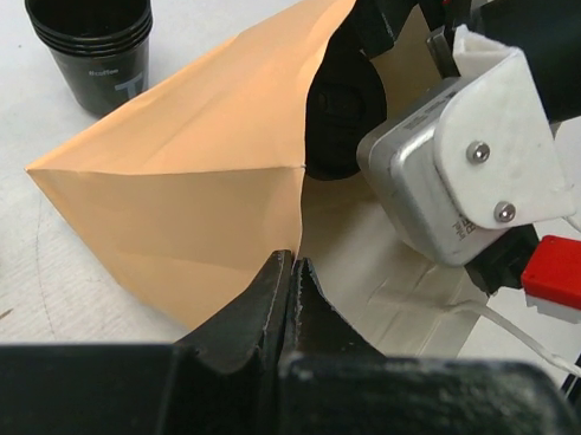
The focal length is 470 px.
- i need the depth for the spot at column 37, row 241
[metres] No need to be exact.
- The camera is 0.37 metres from the spot at column 37, row 241.
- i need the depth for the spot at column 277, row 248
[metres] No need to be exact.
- The camera is 0.15 metres from the spot at column 277, row 248.
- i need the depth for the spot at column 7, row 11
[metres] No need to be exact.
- The camera is 0.48 metres from the spot at column 7, row 11.
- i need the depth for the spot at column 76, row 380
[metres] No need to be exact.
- The camera is 0.03 metres from the spot at column 76, row 380.
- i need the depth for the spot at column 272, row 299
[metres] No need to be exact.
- The camera is 0.10 metres from the spot at column 272, row 299.
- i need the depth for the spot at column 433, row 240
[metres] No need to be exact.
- The camera is 0.12 metres from the spot at column 433, row 240.
